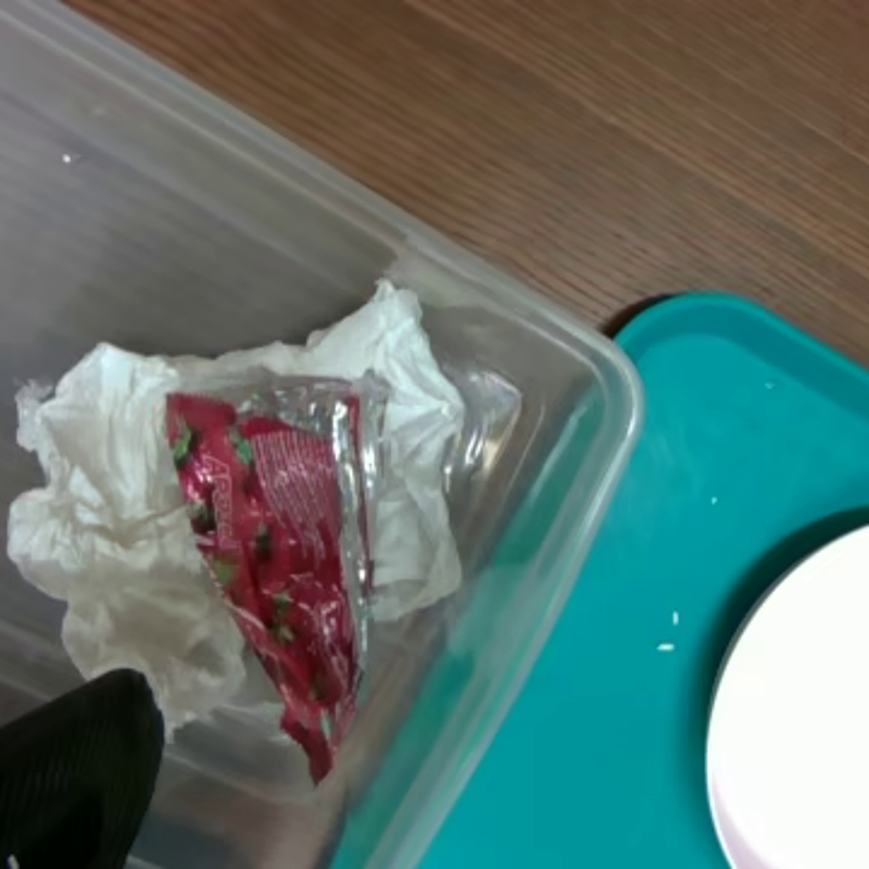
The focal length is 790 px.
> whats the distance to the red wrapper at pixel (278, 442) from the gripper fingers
16.4cm.
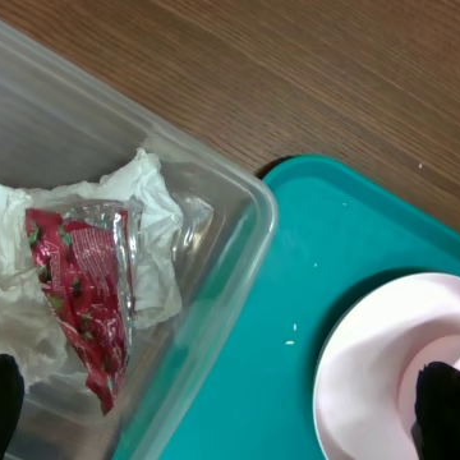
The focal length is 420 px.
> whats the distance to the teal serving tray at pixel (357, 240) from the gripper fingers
25.9cm.
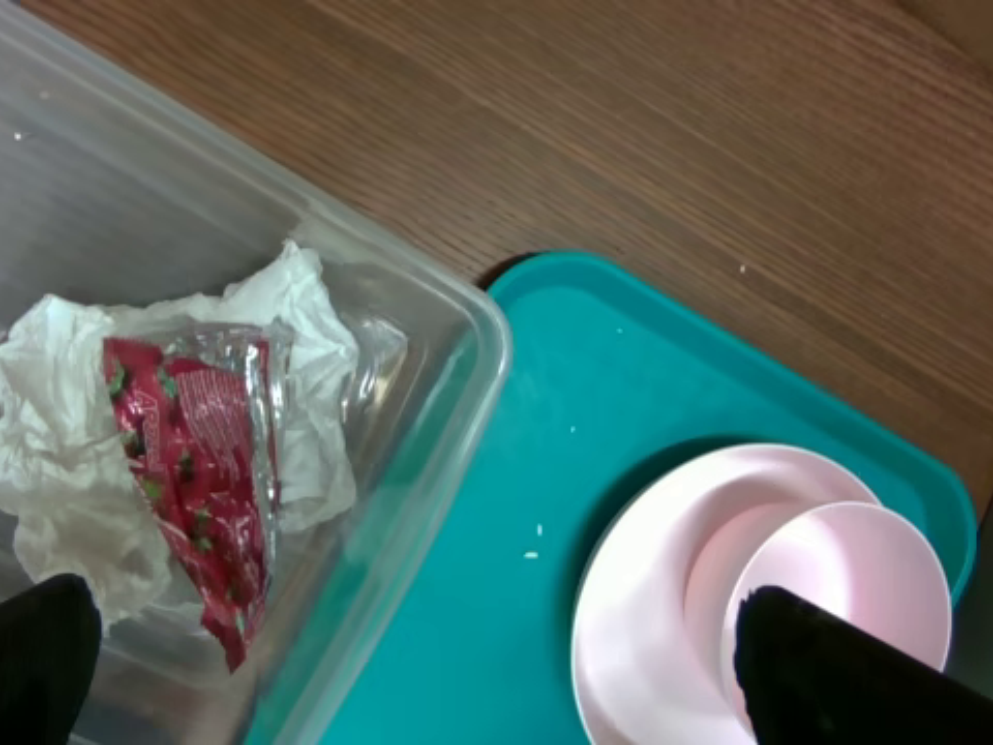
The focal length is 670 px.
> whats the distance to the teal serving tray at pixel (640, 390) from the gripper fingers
25.9cm.
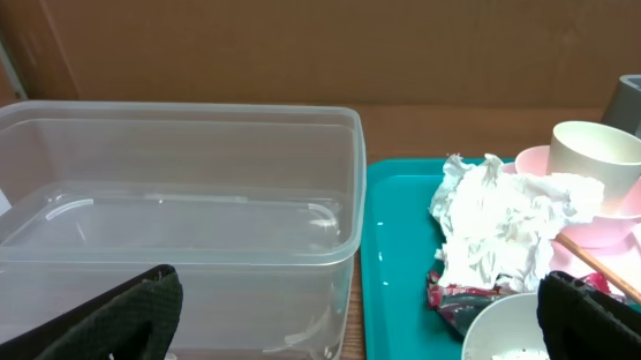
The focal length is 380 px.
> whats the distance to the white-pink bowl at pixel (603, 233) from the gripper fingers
28.6cm.
